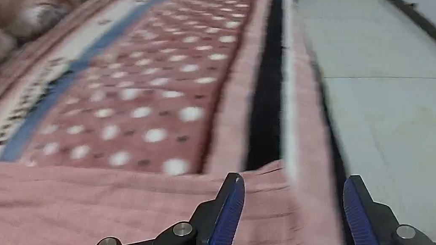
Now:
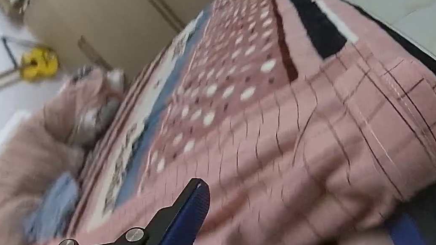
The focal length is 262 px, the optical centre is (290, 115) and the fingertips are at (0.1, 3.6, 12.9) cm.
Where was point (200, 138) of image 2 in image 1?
[92, 155]
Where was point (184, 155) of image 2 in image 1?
[71, 163]
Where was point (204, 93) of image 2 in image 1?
[122, 93]
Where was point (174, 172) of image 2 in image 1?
[55, 178]
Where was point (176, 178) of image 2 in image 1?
[54, 190]
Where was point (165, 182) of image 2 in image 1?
[47, 181]
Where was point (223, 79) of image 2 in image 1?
[144, 88]
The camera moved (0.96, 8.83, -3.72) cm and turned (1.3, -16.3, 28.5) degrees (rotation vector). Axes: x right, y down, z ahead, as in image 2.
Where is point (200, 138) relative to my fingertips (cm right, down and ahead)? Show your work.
In image 1: (92, 155)
Lens distortion: too large to triangulate
Depth by eye ≈ 27.8 cm
Right of the camera ≈ -10.1 cm
Down from the camera ≈ 2.6 cm
From the fingertips = (right, down, depth) − fingertips = (-10.1, 2.6, 27.8) − (0.1, 3.6, 12.9) = (-10.2, -1.0, 14.9) cm
Would closing now pinch that exact spot? no
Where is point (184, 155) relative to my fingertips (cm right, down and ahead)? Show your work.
In image 1: (71, 163)
Lens distortion: too large to triangulate
Depth by eye ≈ 26.8 cm
Right of the camera ≈ -11.7 cm
Down from the camera ≈ 4.5 cm
From the fingertips = (right, down, depth) − fingertips = (-11.7, 4.5, 26.8) − (0.1, 3.6, 12.9) = (-11.8, 0.9, 13.9) cm
Would closing now pinch that exact spot? no
